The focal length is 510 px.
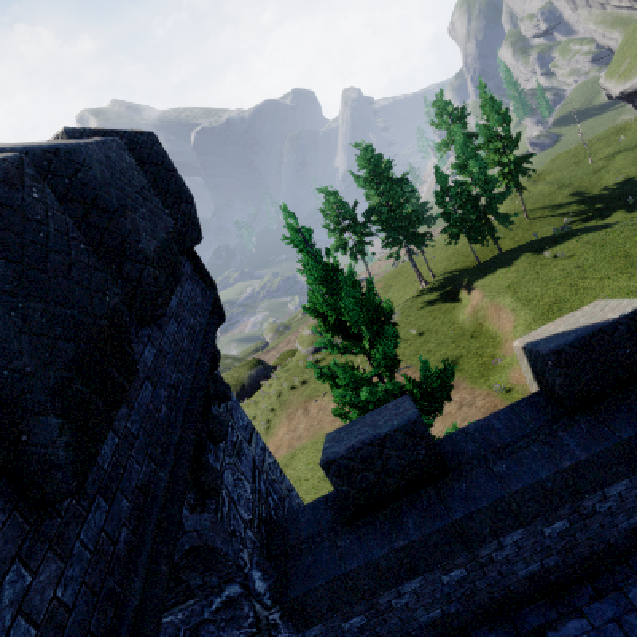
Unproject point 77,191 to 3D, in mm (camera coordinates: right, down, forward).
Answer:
(-2223, -1182, 4576)

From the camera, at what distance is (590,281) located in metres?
30.1

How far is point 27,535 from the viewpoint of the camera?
8.98 ft

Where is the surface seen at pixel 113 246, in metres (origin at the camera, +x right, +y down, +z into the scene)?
(-1.96, -0.71, 4.80)

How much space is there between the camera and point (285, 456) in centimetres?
3537

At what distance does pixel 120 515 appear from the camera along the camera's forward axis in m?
3.55

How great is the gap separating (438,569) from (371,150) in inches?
1431

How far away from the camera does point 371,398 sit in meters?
12.8

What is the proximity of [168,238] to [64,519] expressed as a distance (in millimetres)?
3368

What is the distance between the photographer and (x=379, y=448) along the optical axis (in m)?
6.33

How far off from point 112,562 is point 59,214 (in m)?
2.28

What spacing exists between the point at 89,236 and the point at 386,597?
17.4 ft

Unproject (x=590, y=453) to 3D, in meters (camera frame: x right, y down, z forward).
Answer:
(3.04, 1.47, 5.91)

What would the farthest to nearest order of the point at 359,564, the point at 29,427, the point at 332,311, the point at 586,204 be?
the point at 586,204
the point at 332,311
the point at 359,564
the point at 29,427

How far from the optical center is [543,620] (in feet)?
21.1

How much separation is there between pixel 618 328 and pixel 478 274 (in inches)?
1326

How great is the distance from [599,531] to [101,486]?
18.9 feet

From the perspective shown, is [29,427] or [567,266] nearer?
[29,427]

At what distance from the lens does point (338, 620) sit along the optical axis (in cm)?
644

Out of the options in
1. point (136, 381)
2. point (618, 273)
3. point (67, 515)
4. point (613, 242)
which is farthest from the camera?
point (613, 242)

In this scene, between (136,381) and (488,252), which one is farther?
(488,252)

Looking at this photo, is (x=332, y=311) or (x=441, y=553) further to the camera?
(x=332, y=311)

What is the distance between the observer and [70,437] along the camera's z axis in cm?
275
